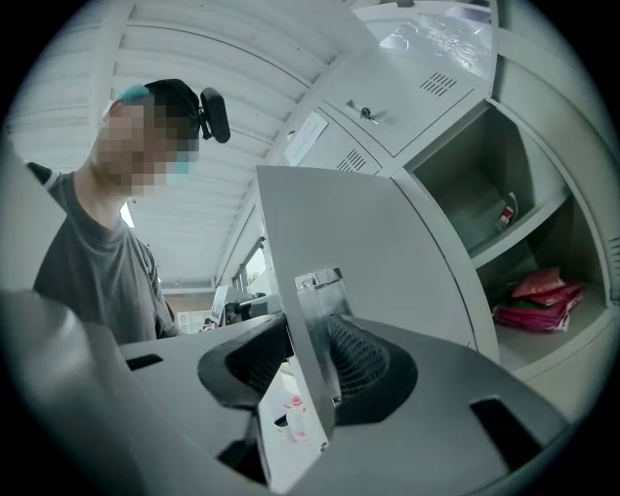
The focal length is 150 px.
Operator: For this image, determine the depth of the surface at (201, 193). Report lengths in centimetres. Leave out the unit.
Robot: 166.8
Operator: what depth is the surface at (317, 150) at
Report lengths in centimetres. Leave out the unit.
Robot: 42.2
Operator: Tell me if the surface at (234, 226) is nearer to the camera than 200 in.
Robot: yes
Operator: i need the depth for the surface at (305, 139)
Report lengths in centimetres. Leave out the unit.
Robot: 47.5
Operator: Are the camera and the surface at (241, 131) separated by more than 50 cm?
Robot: yes
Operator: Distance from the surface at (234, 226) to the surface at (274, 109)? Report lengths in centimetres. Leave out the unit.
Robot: 183.2
